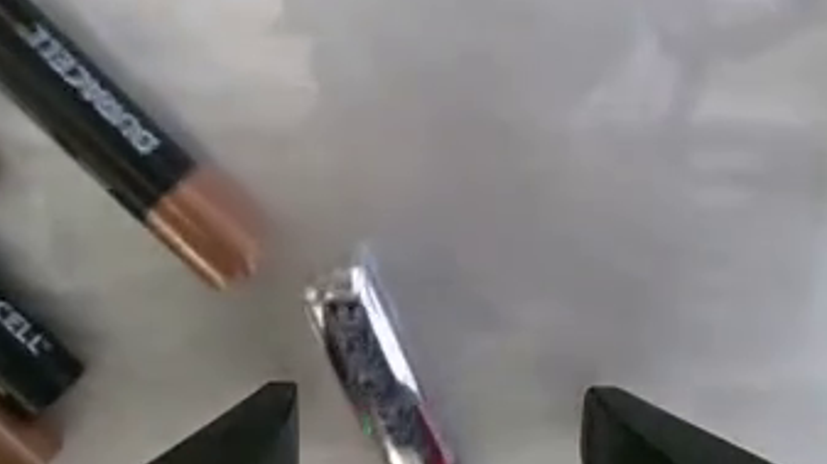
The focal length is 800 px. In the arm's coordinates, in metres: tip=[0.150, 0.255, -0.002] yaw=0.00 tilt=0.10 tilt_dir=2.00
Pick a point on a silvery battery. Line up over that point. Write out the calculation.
Silvery battery: at (391, 408)
Where the gripper would land: (419, 424)
Gap right in the image ≈ -0.004 m
Gap up in the image ≈ 0.003 m
Image right, in the arm's axes = (cos(yaw), sin(yaw)) = (cos(0.00), sin(0.00)) = (1.000, 0.000)
Image up, in the arm's axes = (-sin(yaw), cos(yaw)) = (0.000, 1.000)
Move = gap right · image right + gap up · image up = -0.004 · (1.000, 0.000) + 0.003 · (0.000, 1.000) = (-0.004, 0.003) m
New position = tip + move = (0.150, 0.255) + (-0.004, 0.003) = (0.146, 0.258) m
Distance to move = √((-0.004)² + 0.003²) = 0.005 m
Lined up before the move (within 0.02 m)? 0.005 < 0.02, so yes
